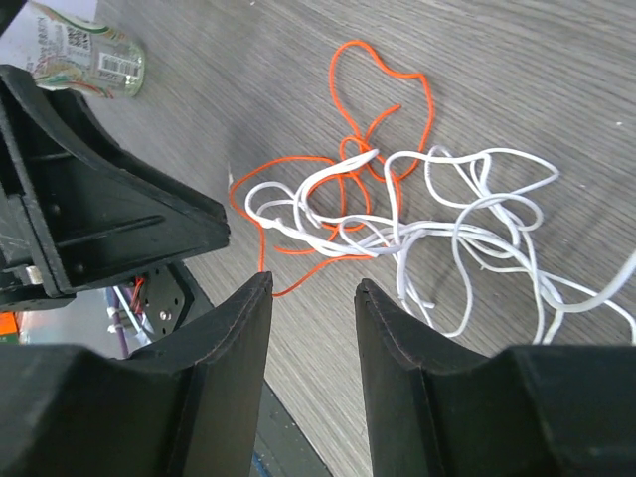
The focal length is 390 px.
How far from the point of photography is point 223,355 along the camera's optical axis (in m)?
0.07

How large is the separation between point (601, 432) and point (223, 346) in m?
0.07

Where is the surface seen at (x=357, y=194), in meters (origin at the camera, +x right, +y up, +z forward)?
(0.022, 0.026, 0.227)

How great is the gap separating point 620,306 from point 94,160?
22.8 centimetres

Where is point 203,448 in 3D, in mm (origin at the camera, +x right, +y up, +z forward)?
(-21, -37, 68)

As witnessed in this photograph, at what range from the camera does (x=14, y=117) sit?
16.0 cm

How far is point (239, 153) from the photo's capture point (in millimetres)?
293

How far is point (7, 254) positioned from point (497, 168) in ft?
0.75

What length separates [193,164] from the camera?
333 mm

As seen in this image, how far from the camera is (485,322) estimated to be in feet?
0.61

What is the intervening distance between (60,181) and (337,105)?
0.15 m

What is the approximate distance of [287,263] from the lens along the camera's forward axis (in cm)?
26.8

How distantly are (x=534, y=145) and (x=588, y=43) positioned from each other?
42mm

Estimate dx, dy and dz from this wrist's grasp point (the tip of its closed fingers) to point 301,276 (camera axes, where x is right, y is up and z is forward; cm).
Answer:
(-0.9, -0.8, 11.1)

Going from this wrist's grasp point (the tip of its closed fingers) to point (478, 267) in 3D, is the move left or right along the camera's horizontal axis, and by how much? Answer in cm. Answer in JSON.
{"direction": "right", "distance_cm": 7.9}

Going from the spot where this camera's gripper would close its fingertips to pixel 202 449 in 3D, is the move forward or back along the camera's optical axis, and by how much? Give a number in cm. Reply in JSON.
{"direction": "back", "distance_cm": 8.1}

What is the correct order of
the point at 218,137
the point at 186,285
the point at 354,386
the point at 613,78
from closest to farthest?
1. the point at 613,78
2. the point at 354,386
3. the point at 218,137
4. the point at 186,285

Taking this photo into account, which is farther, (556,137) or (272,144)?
(272,144)

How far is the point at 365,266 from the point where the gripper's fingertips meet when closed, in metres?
0.08

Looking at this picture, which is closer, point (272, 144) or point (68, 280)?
point (68, 280)

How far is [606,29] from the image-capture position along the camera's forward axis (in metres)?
0.15

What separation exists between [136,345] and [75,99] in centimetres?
29.3

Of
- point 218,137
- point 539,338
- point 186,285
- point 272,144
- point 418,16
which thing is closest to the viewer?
point 539,338

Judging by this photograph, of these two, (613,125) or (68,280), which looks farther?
(68,280)

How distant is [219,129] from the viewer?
308 millimetres

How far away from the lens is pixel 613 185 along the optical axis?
0.492 ft

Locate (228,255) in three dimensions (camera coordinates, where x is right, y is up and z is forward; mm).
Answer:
(-73, -14, 310)
